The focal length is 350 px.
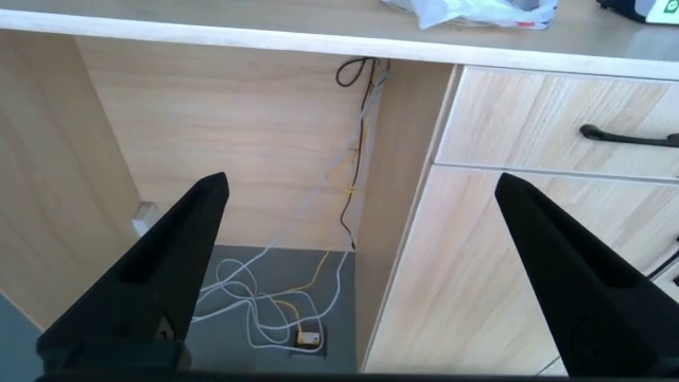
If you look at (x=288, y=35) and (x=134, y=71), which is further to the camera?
(x=134, y=71)

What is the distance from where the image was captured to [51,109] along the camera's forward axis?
2.541 ft

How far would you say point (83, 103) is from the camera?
2.836ft

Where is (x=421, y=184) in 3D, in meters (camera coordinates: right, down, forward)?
(0.114, -0.019, 0.490)

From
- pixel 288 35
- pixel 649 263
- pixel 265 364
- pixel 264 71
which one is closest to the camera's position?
pixel 288 35

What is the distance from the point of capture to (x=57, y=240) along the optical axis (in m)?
0.836

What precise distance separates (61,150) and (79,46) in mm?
251

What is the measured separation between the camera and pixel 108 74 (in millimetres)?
876

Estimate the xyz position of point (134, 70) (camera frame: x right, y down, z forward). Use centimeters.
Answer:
(-50.9, -31.5, 86.9)

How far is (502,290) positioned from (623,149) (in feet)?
1.049

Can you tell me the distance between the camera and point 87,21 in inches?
13.48

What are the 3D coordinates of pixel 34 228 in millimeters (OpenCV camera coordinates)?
(-667, 67, 768)

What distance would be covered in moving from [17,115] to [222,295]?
0.723 meters

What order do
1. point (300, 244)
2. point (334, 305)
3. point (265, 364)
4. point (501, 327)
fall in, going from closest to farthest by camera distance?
point (501, 327), point (265, 364), point (334, 305), point (300, 244)

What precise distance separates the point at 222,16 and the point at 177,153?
76.0cm

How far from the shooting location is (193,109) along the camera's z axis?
3.084ft

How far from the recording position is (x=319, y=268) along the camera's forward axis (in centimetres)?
124.6

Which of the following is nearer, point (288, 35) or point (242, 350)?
point (288, 35)

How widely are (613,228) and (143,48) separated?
3.325 ft

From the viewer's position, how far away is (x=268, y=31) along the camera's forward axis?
0.345 metres

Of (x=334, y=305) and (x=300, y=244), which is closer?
(x=334, y=305)

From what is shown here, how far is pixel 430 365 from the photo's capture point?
0.881m

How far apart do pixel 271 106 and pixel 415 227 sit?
0.569m
